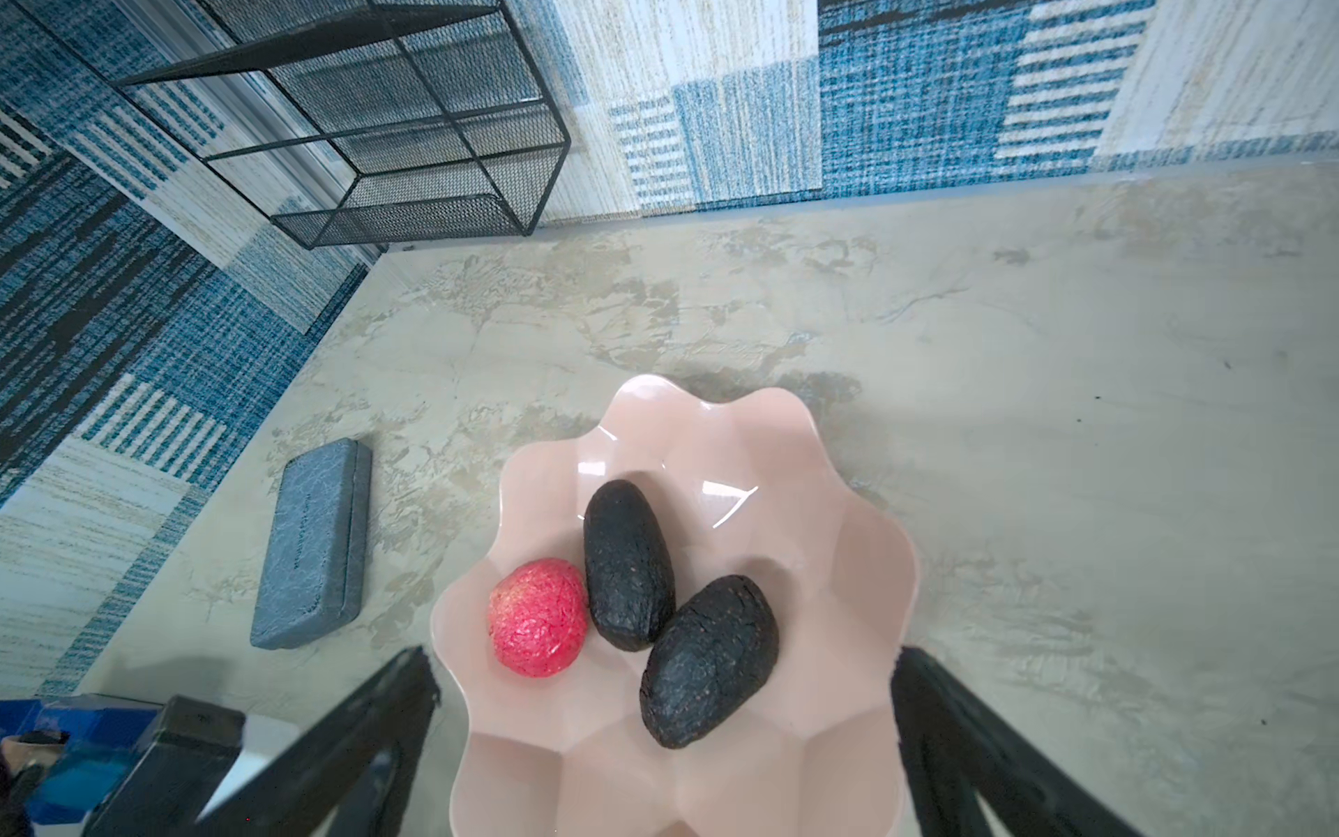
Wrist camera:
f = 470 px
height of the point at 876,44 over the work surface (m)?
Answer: 0.099 m
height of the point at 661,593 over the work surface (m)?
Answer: 0.048 m
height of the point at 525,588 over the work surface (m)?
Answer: 0.071 m
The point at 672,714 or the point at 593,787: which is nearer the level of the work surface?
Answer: the point at 593,787
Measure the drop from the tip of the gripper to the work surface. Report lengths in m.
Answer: 0.195 m
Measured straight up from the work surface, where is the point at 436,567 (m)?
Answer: 0.000 m
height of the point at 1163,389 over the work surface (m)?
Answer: 0.000 m
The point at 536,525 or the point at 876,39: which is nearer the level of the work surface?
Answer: the point at 536,525
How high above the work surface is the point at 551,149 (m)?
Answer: 0.085 m
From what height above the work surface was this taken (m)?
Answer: 0.297 m
